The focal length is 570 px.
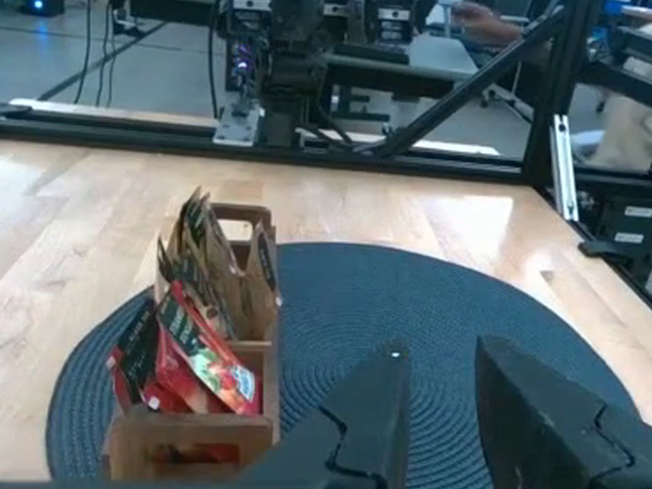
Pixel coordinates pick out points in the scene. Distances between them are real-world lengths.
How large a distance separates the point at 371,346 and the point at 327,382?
0.05m

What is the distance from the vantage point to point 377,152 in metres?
0.77

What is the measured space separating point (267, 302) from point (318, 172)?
381mm

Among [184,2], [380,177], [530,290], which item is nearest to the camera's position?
[530,290]

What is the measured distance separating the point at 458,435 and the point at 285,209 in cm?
35.0

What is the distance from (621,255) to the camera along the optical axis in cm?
60.7

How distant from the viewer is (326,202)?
2.159ft

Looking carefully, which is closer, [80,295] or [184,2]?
[80,295]

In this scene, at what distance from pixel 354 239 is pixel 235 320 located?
0.718 ft

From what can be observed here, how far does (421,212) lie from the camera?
2.164 feet

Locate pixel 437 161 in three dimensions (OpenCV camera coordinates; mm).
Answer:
(156, -115, 788)

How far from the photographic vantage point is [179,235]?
0.38 m

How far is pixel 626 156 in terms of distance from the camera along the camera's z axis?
0.93 m

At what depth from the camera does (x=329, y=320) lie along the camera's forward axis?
44.4 cm

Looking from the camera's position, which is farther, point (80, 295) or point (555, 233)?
point (555, 233)

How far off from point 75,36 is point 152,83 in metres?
2.37

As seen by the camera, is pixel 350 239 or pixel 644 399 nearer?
pixel 644 399

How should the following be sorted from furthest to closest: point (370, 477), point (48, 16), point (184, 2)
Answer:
point (48, 16) > point (184, 2) > point (370, 477)

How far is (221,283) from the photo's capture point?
388mm

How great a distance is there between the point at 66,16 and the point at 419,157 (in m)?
5.80

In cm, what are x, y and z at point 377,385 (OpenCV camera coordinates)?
(0.7, 2.0, 8.1)

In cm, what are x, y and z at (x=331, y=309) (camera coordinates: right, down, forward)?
(0.5, 5.2, 45.7)

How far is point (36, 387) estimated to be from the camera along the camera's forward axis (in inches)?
14.19
